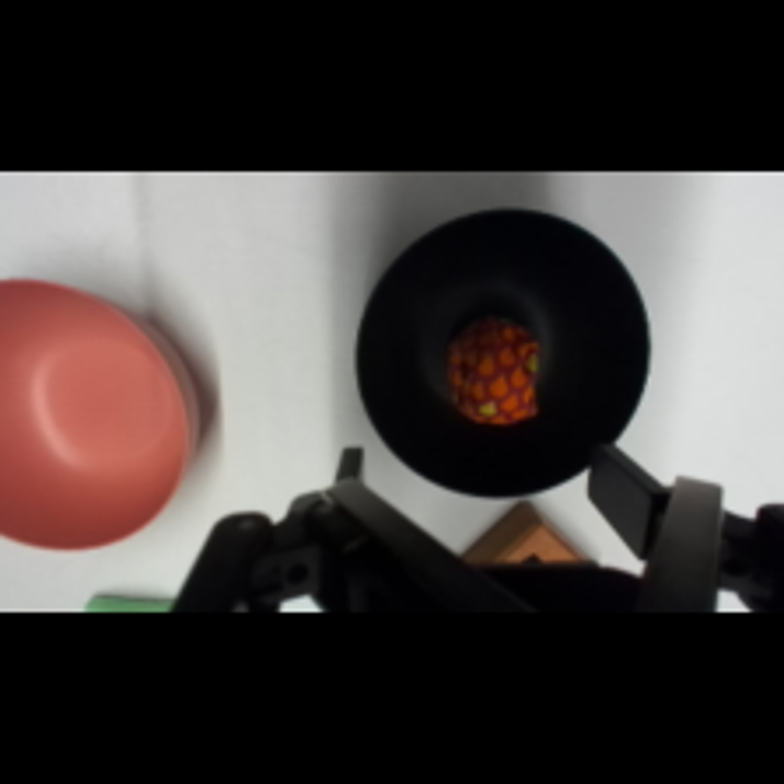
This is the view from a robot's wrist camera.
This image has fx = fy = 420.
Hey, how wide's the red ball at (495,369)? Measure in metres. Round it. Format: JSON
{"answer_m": 0.06}

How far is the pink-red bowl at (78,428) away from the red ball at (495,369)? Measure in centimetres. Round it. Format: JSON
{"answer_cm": 31}

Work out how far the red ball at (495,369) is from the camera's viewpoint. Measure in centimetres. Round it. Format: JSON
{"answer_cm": 28}

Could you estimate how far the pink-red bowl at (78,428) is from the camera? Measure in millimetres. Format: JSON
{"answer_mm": 323}

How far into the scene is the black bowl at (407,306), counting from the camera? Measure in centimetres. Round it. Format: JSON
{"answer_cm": 30}

